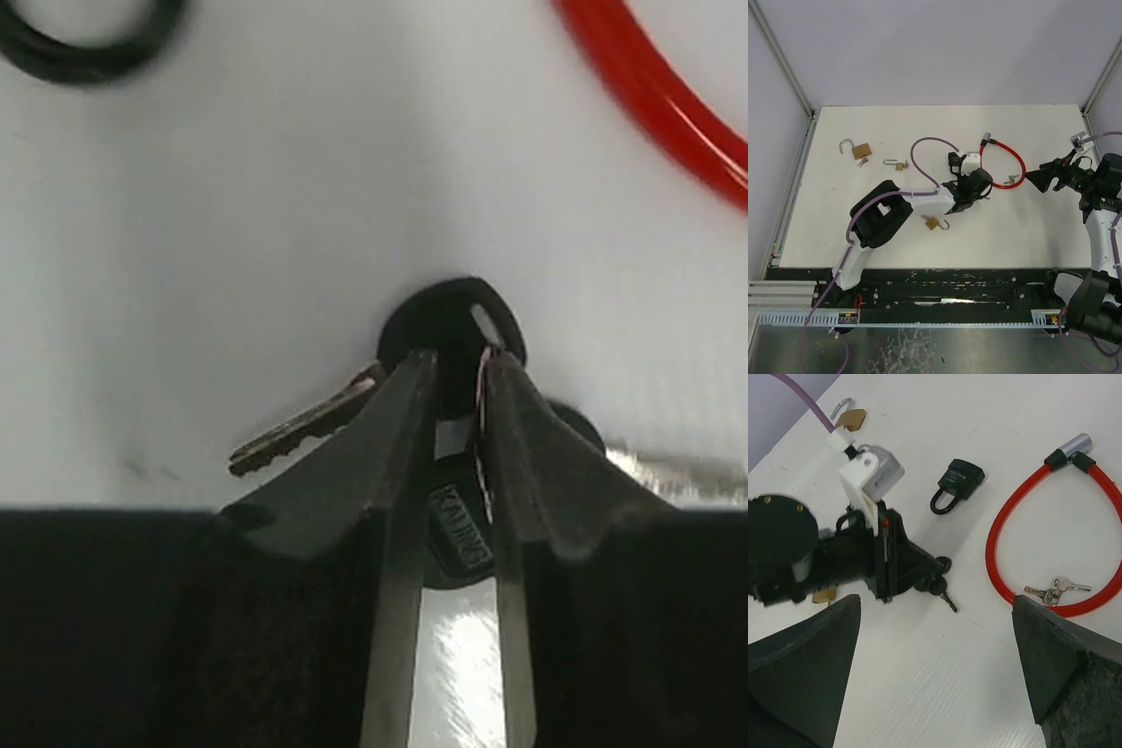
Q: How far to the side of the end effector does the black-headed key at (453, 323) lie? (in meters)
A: Left by 0.001 m.
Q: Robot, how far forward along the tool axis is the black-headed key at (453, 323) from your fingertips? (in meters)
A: 0.009 m.
